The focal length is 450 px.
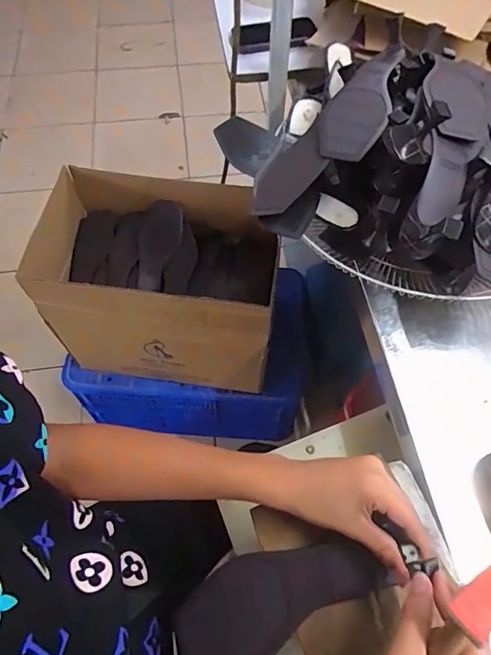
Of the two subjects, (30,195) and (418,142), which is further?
(30,195)

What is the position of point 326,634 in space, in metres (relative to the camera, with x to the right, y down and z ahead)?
(0.073, 0.274, 0.401)

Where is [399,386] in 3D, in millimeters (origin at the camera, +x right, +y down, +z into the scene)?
(190, 73, 553)

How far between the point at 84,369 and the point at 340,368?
2.152 feet

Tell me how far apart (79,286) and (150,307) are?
128mm

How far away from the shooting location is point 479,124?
514 mm

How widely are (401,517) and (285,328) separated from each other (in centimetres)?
82.2

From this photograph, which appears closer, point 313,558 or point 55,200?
point 313,558

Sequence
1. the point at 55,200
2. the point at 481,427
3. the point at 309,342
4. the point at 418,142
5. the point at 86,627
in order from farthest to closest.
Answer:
the point at 309,342 → the point at 55,200 → the point at 481,427 → the point at 418,142 → the point at 86,627

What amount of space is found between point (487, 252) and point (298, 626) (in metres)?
0.430

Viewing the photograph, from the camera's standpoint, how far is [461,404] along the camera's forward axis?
53.8cm

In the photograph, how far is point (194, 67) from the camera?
2214 millimetres

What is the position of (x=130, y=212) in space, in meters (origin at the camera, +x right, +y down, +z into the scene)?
(-0.258, -0.258, 1.003)

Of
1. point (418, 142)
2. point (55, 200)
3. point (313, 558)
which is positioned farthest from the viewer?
point (55, 200)

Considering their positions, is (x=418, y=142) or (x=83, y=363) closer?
(x=418, y=142)

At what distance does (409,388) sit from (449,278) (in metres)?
0.147

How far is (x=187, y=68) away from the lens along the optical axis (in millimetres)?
2225

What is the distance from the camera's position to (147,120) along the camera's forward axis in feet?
6.604

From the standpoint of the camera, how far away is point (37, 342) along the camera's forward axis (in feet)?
5.979

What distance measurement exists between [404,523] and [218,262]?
67.6cm

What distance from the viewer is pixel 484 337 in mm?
572

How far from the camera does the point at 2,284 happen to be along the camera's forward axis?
65.15 inches

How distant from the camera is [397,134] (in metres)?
0.483
